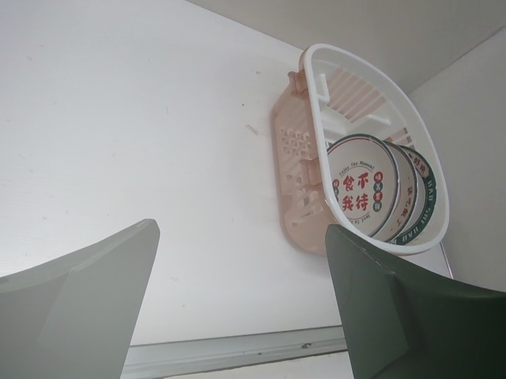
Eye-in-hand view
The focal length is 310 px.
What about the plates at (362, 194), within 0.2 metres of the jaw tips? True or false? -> False.
